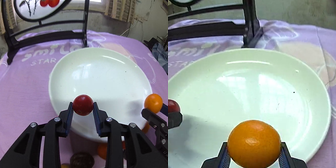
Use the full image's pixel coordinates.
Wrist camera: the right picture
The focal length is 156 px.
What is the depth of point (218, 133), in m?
0.20
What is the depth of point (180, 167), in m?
0.15
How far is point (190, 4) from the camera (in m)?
0.31
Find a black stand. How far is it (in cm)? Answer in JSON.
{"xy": [203, 29], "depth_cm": 37.3}
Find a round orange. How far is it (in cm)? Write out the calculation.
Pixel: (253, 144)
Endpoints: (227, 145), (281, 145)
Size in pixels = 281 - 227 = 54 px
Physical size: about 3.7 cm
Distance from the camera = focal length * physical size / size in pixels = 156 * 3.7 / 54 = 10.7 cm
